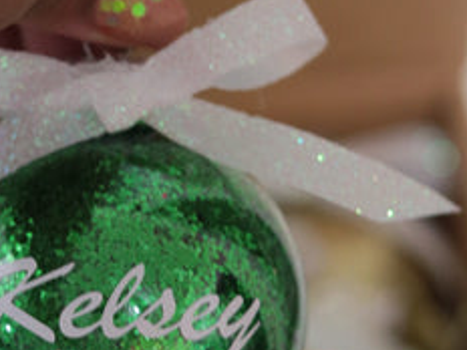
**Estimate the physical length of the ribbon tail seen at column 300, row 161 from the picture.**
0.068 m.

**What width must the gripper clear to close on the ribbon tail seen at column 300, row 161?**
0.013 m.

